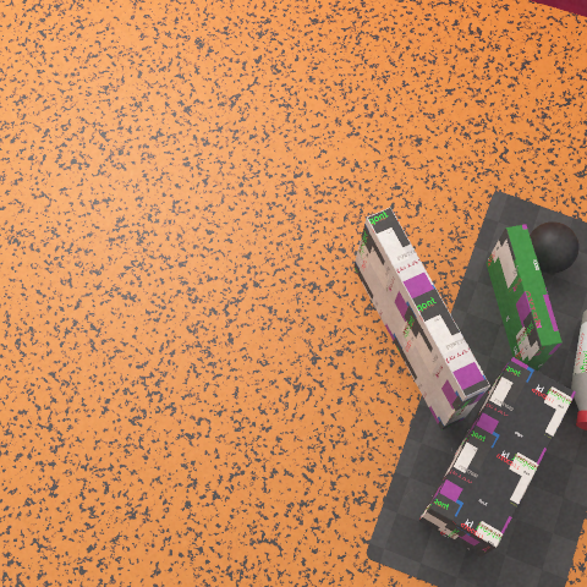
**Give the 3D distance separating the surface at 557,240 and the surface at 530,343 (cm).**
12.9cm

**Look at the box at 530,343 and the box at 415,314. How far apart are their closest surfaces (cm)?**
7.8cm

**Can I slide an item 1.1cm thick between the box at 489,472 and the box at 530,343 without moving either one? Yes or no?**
Yes

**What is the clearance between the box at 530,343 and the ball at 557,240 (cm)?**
1.8cm

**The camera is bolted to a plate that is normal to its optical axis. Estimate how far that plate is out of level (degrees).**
20°

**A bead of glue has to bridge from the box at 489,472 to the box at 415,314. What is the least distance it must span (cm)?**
0.9cm

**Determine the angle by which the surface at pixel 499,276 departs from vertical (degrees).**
0°

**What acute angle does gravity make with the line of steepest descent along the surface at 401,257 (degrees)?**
90°

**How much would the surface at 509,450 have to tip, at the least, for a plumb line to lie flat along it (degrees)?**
90°

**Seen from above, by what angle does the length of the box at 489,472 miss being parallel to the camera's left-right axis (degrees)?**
60°

